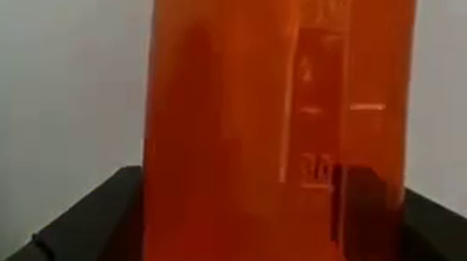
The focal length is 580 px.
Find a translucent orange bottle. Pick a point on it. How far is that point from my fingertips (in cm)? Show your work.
Where the fingertips would meet: at (243, 189), depth ≈ 10.9 cm
Translucent orange bottle: at (278, 107), depth ≈ 7.9 cm
Forward = object depth − fingertip depth = 7.9 − 10.9 = -3.0 cm
Right of the fingertips ≈ 0.2 cm
Down from the fingertips ≈ -1.6 cm
Total distance = √(forward² + right² + down²) = √((-3.0)² + 0.2² + (-1.6)²) = 3.4 cm
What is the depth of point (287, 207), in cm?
7.8
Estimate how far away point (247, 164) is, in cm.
8.0
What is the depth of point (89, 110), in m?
0.14
